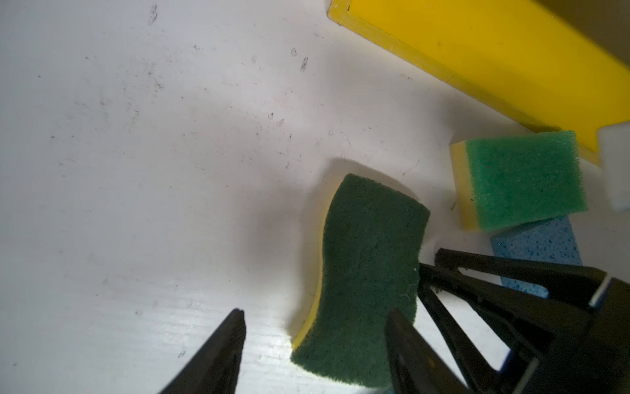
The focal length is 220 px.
**If you measured straight from point (61, 202) to the dark green scourer @ (367, 266) with a ruler, what would you get? (Unit: centimeters) Answer in JSON.**
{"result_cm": 18}

**How far does the dark green scourer @ (367, 266) lie from the point of view of this shot? (Unit: centimeters) Answer in JSON.**
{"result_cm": 14}

**Checking: how far is point (187, 46) from point (243, 154)? (Unit: centimeters) Answer in JSON.**
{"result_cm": 7}

**How far from the camera would you say point (501, 272) is? (Unit: centimeters) Answer in JSON.**
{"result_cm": 14}

**Between point (255, 270) and point (89, 20), how far is it? (Unit: centimeters) Answer in JSON.**
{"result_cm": 17}

**Estimate depth: point (255, 270). (Unit: centimeters) Answer in JSON.**
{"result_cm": 14}

**how much further back is point (187, 46) compared to point (61, 202)
(Unit: centimeters) Answer in JSON.**
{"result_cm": 2}

